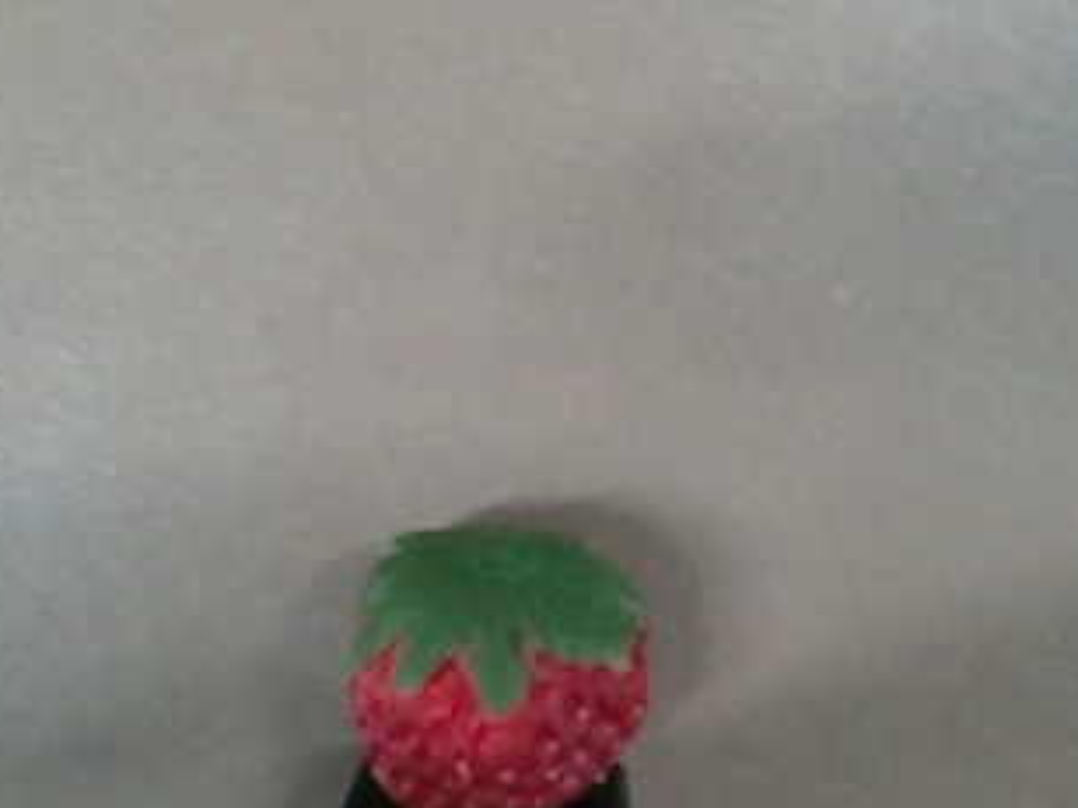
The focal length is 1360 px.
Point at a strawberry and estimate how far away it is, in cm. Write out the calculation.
Position in the image: (505, 641)
Opposite edges: (351, 697), (645, 697)
Apparent span = 645 − 351 = 294 px
Physical span ≈ 3.0 cm
Distance from the camera = focal length × physical span ÷ apparent span = 1360 × 3.0 ÷ 294 = 13.9 cm
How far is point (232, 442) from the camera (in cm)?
15.5
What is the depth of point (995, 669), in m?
0.154
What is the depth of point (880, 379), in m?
0.153
